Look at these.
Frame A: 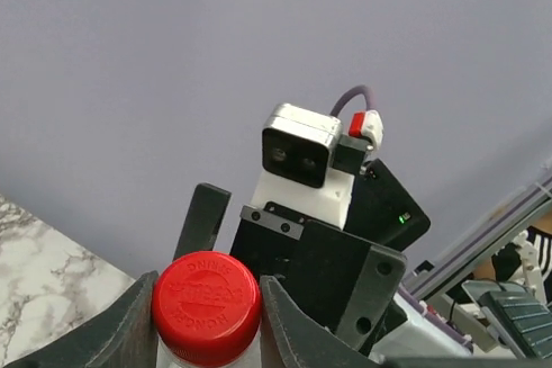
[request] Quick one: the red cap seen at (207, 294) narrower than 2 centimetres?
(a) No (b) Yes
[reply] (a) No
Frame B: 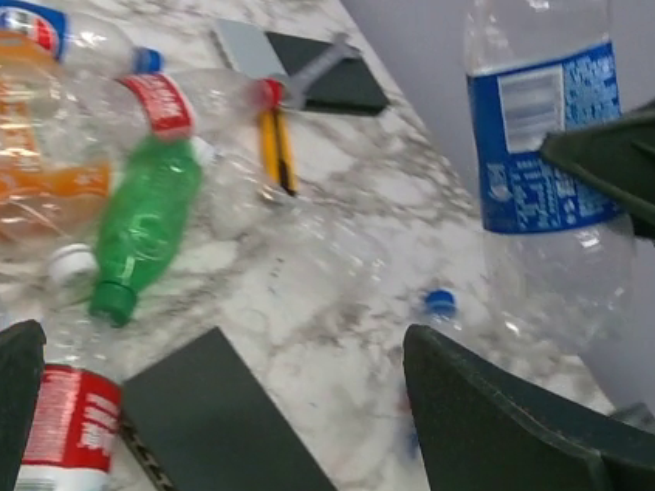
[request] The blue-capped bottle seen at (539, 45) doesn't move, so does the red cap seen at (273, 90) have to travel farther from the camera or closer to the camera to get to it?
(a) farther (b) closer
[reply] (b) closer
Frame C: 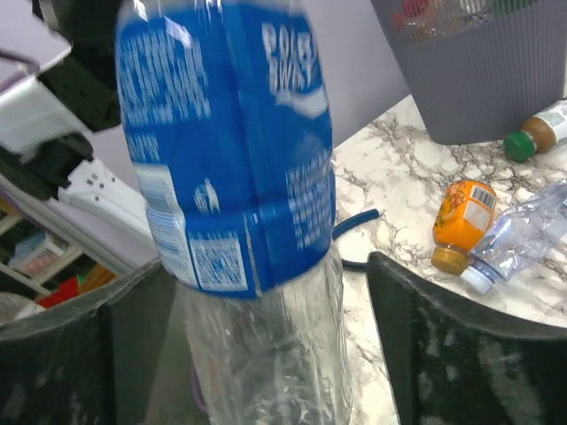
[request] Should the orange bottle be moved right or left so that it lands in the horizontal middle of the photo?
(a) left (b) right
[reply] (a) left
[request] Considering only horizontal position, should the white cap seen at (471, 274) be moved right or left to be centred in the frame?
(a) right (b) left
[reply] (b) left
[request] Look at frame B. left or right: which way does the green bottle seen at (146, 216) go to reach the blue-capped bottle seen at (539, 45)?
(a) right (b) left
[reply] (a) right
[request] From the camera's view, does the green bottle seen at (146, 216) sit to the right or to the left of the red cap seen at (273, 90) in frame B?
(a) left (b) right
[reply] (a) left
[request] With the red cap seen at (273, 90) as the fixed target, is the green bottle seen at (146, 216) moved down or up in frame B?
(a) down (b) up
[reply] (b) up
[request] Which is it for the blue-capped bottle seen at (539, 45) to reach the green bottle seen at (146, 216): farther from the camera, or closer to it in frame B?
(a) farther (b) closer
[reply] (a) farther
